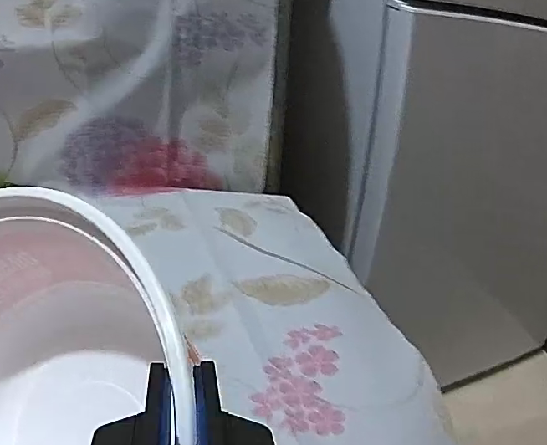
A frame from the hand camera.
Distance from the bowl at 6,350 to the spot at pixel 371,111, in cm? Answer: 44.9 cm
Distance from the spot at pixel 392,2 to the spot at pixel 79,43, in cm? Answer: 28.9 cm
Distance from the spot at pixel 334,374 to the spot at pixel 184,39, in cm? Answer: 28.3 cm
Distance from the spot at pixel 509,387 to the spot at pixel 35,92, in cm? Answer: 88.6 cm
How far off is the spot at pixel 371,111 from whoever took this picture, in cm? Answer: 53.3 cm
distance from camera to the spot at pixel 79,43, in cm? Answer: 37.1 cm
